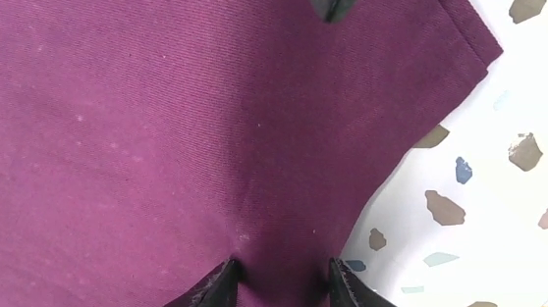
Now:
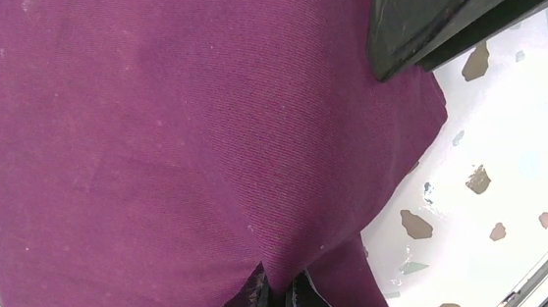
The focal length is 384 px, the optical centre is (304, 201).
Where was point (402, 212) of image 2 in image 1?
[427, 193]
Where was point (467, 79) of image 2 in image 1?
[517, 21]
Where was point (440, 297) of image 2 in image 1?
[472, 294]
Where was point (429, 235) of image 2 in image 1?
[460, 221]
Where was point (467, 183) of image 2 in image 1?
[511, 157]
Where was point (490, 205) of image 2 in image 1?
[540, 185]
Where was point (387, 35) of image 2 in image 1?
moved
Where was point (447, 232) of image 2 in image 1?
[483, 218]
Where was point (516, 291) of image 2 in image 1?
out of view
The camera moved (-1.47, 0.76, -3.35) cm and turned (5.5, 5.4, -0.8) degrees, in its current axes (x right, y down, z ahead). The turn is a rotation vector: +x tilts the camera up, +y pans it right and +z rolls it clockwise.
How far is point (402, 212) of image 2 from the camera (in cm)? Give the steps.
Same point in image 1: (427, 193)
Lens distortion: small
With the camera's turn undone = (427, 193) rotated by (-5.5, -5.4, 0.8) degrees = (388, 231)
Disparity in y = 231 - 212 = 19 px
Pixels from centre = 231 - 201 = 30 px
Depth = (focal length * move down - pixels from centre * move ahead) / disparity = (384 * 0.76 - 30 * (-3.35)) / 19 = (291.84 - (-100.5)) / 19 = 392.34 / 19 = 20.6 cm
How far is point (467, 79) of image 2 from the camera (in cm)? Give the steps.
Same point in image 1: (517, 21)
Lens distortion: small
With the camera's turn undone = (517, 21) rotated by (-5.5, -5.4, 0.8) degrees = (467, 73)
Disparity in y = 73 - 79 = -6 px, too small to triangulate
Estimated depth ~ 18.8 cm
